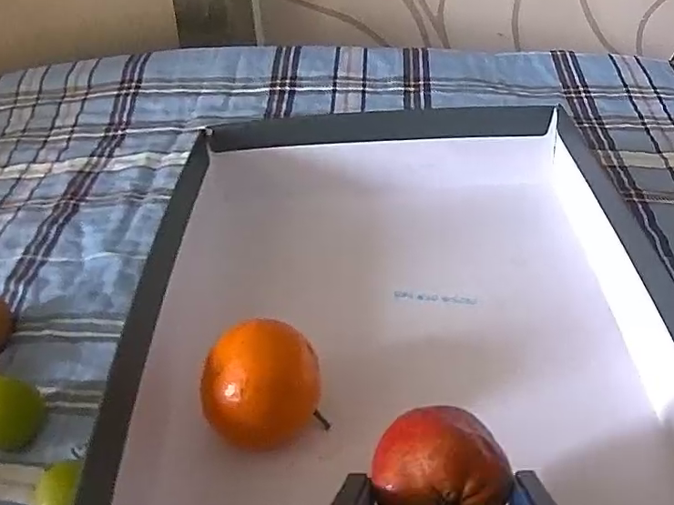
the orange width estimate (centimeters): 3.7
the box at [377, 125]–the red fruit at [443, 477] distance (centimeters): 21.7
